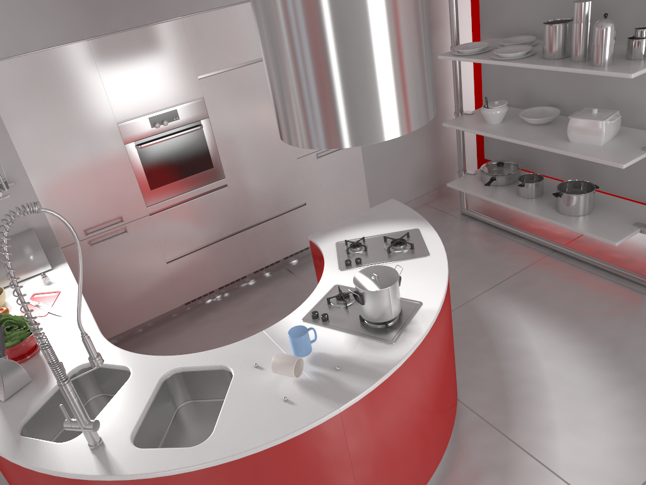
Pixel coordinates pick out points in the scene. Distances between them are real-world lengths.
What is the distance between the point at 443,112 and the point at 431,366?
3181mm

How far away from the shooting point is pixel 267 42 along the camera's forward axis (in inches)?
78.2

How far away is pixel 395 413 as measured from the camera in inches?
86.3

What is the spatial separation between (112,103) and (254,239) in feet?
4.76

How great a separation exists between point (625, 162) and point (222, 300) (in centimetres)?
292

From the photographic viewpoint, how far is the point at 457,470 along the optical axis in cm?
269

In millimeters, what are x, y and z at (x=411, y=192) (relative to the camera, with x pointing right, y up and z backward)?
(803, 452, -5105)

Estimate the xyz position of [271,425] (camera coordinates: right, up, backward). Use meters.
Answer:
(-0.18, -0.64, -1.95)

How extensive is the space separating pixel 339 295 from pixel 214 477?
0.95 metres

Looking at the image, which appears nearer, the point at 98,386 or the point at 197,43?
the point at 98,386

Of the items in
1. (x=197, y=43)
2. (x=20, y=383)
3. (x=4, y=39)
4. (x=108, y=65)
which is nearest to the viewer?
(x=20, y=383)

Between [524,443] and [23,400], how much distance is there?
230 centimetres

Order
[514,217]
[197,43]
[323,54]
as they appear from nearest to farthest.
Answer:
[323,54]
[197,43]
[514,217]

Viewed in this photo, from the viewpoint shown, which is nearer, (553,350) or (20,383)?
(20,383)

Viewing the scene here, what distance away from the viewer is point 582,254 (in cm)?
398

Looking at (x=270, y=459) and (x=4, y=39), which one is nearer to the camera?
(x=270, y=459)

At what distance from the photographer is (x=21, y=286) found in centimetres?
170

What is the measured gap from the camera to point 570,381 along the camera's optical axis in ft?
10.0

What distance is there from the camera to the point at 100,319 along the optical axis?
3.92 metres

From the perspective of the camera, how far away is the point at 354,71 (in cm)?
188

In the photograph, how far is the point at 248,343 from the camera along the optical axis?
238cm

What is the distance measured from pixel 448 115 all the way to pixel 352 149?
3.47 feet

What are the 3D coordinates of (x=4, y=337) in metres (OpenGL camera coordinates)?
(-1.41, -0.42, -2.48)
